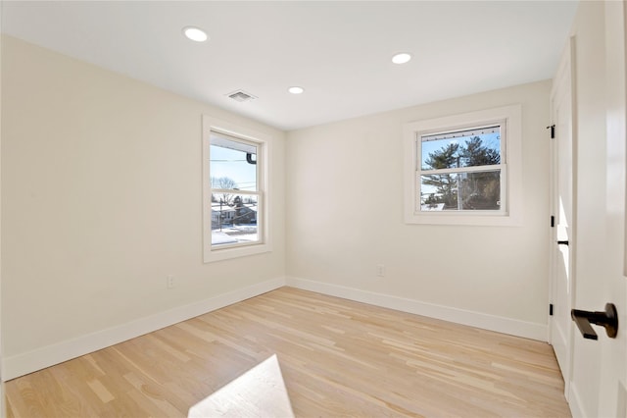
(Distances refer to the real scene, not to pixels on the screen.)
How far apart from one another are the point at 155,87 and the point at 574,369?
3945 mm

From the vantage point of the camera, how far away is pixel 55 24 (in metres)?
1.79

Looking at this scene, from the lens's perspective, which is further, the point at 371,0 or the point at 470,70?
the point at 470,70

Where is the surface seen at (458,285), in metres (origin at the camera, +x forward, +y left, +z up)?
(2.91, -1.56, -0.82)

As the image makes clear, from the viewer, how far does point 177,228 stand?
291 centimetres

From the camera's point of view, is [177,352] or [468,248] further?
[468,248]

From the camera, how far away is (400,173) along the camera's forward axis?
3.26 meters

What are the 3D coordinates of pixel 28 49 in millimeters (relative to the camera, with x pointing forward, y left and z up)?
(1979, 2083, 1165)

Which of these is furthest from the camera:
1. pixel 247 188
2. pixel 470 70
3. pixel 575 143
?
pixel 247 188

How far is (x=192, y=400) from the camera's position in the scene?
170 centimetres

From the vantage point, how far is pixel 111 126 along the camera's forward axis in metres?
2.40

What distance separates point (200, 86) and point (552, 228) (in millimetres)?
3503

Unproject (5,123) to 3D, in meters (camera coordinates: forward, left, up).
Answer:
(1.88, 2.14, 0.60)

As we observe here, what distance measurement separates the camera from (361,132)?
3.56 m

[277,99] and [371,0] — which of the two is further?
[277,99]

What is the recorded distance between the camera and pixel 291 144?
4234mm

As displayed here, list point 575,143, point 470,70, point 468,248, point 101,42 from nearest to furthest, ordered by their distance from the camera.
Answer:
point 575,143, point 101,42, point 470,70, point 468,248

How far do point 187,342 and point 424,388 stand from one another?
6.47 ft

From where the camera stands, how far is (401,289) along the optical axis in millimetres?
3250

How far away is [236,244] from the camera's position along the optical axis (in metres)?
3.66

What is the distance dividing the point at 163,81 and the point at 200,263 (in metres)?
1.92

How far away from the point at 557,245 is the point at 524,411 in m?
1.27

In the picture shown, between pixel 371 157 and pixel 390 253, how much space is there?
48.6 inches
